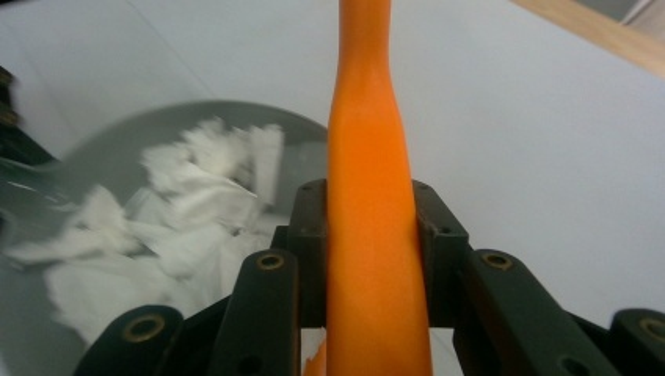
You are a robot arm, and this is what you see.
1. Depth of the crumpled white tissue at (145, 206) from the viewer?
It's 20.3 cm away.
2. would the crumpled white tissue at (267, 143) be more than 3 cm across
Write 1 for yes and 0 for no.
0
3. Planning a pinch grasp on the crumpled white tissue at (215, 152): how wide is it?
Something like 3.6 cm.
